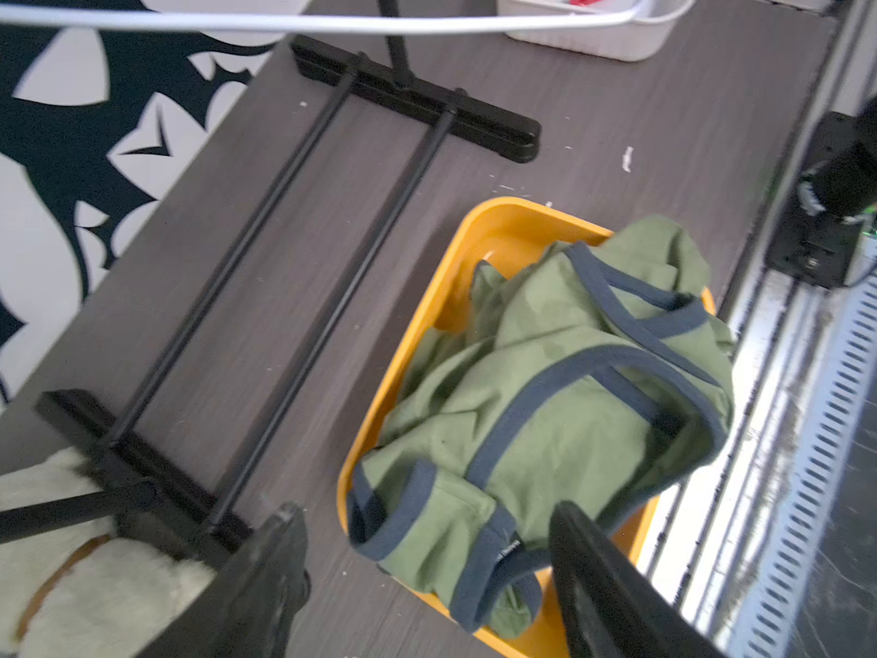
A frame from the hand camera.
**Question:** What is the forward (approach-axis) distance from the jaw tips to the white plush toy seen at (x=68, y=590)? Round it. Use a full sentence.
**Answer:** Only counting the approach direction, the white plush toy seen at (x=68, y=590) is forward of the fingertip plane by 13 centimetres.

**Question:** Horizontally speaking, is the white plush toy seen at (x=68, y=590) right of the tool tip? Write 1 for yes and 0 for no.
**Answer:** 0

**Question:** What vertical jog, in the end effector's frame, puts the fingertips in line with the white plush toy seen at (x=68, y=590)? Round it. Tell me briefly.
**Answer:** It's 27 centimetres down in the gripper's frame.

